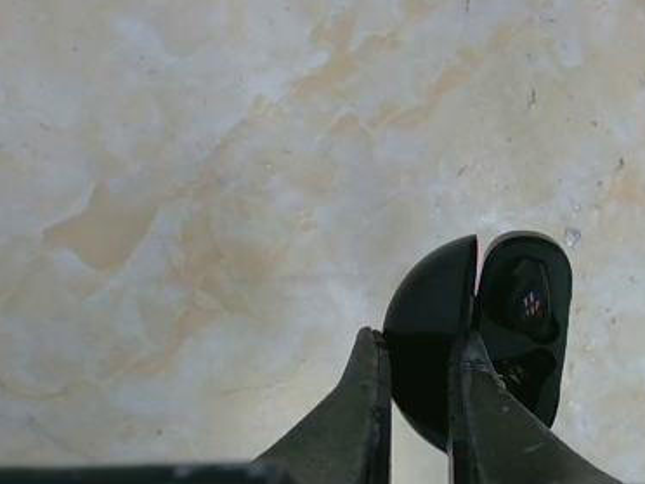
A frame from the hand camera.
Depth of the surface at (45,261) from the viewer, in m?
Close to 0.274 m.
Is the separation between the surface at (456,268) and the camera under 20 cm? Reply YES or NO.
YES
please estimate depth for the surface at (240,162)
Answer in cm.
About 28.4 cm.
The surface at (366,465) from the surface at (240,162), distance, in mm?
Somewhere around 215 mm.
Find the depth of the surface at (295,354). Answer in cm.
28.6 cm, roughly.
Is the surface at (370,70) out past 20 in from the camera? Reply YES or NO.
NO
